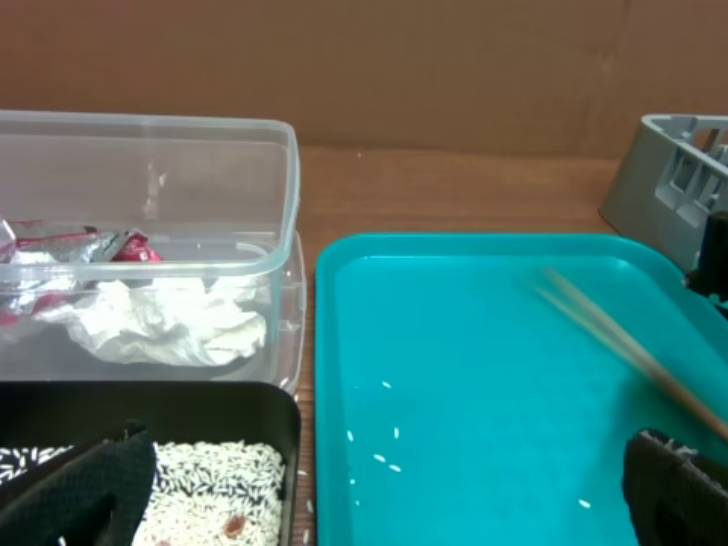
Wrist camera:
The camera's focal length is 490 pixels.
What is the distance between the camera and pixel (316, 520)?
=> About 23.3 cm.
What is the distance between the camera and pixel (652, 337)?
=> About 35.0 cm.
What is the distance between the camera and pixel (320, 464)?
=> About 24.7 cm.
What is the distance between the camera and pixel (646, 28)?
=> About 53.4 cm.
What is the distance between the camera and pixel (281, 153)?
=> About 37.8 cm.
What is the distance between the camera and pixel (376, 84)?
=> About 56.5 cm.
